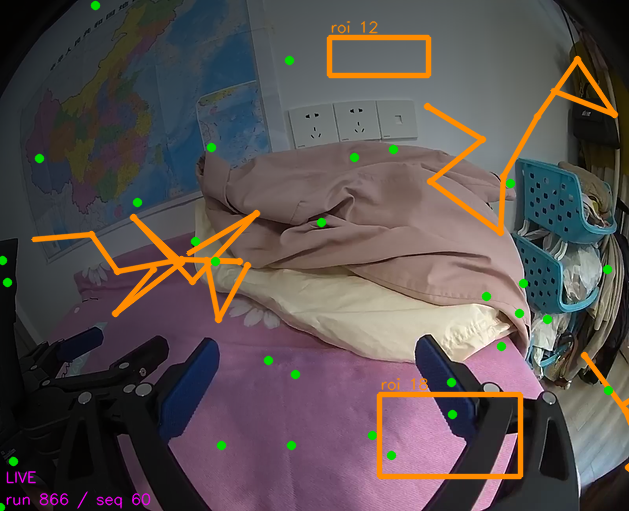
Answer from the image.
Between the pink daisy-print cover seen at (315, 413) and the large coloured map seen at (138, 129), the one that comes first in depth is the pink daisy-print cover.
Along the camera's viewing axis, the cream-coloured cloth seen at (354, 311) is 0.243 m out.
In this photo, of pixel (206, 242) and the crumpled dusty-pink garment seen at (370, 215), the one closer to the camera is the crumpled dusty-pink garment seen at (370, 215).
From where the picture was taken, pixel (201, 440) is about 0.174 m away.
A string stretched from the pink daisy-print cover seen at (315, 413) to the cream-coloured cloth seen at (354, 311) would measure 0.109 m.
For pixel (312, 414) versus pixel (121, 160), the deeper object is pixel (121, 160).
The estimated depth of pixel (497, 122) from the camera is 0.411 m.
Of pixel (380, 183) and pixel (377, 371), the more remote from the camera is pixel (380, 183).
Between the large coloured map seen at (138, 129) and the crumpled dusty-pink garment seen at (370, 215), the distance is 0.521 m.
